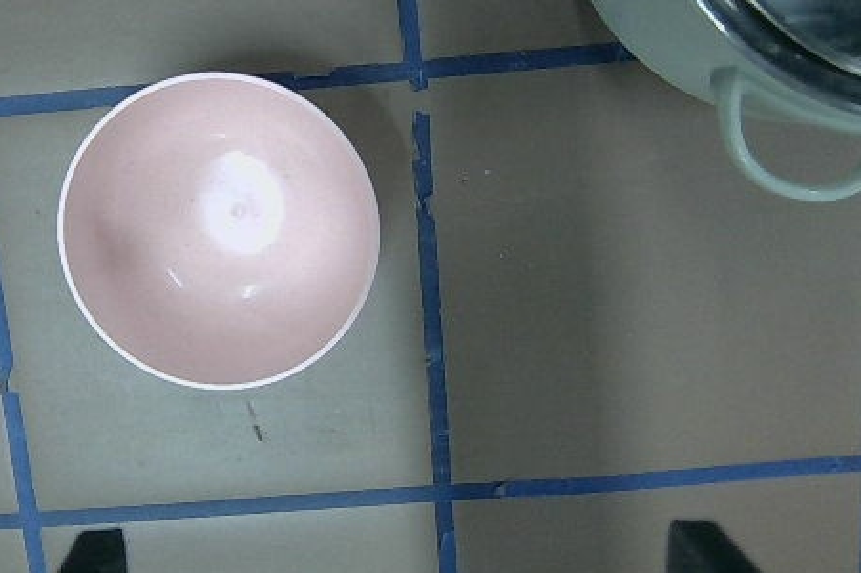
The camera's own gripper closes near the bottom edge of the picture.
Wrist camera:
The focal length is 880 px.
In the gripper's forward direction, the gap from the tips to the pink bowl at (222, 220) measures 12.2 inches.
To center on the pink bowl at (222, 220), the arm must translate left.
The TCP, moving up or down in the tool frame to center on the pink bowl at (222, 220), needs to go 1.2 inches up.
